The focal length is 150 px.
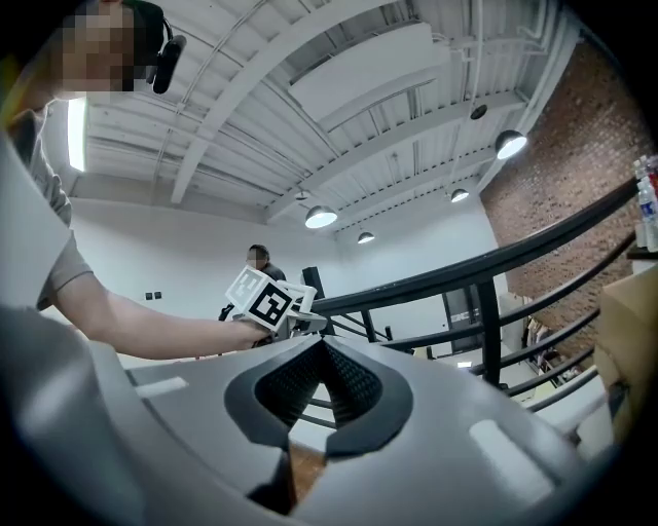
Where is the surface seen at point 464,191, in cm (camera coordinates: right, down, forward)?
(365.1, -174.8, 308.6)

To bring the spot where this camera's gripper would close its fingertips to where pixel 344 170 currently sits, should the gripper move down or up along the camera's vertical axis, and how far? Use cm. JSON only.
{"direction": "up", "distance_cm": 149.5}

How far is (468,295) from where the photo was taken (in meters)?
4.224

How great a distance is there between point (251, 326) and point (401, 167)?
399.3cm

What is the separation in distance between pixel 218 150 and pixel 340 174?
1871 mm

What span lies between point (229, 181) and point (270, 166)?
71.4 cm

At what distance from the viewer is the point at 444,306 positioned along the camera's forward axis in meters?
4.404

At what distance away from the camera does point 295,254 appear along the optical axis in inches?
154.33

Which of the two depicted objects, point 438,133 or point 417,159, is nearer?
point 438,133

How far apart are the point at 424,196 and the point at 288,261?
16.190 ft

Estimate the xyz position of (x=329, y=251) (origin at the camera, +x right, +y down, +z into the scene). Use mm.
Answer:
(142, -242, 5554)

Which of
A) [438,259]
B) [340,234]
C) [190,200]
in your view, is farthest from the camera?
[340,234]

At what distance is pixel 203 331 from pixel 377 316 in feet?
19.544

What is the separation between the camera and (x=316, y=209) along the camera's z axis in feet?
7.298

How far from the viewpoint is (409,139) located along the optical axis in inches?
71.84

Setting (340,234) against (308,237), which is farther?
(340,234)

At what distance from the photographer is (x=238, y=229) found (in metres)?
2.687

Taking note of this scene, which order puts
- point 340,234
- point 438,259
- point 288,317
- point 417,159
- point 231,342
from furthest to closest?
point 340,234 → point 438,259 → point 417,159 → point 288,317 → point 231,342

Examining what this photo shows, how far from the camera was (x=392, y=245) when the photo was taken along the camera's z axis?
205.18 inches

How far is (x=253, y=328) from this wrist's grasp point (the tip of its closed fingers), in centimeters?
16.2

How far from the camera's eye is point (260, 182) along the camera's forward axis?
2.479 meters

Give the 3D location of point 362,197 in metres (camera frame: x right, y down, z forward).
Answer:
(1.018, -1.663, 4.059)

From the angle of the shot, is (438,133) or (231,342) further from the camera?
(438,133)

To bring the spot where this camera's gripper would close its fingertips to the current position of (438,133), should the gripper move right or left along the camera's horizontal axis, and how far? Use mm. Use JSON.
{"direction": "right", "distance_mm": 2101}

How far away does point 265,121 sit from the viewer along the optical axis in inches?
56.55

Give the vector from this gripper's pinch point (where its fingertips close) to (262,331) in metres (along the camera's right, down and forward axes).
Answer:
(-0.091, 0.062, 0.113)

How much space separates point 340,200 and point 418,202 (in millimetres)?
2952
